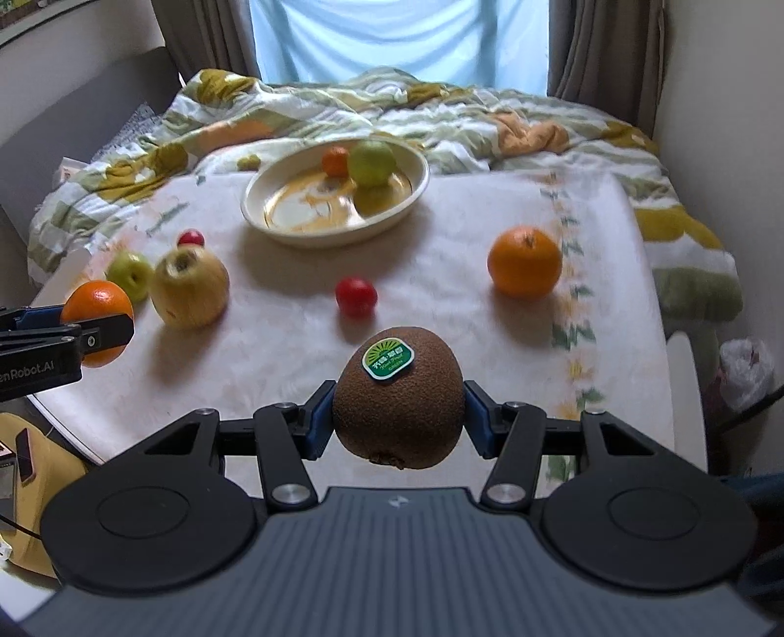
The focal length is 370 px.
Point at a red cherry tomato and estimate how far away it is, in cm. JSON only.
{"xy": [355, 295], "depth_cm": 25.9}
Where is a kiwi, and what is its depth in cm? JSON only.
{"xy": [404, 421], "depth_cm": 10.7}
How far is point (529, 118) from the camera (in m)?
0.923
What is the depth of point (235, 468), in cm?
19.6
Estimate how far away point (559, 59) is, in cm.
102.8
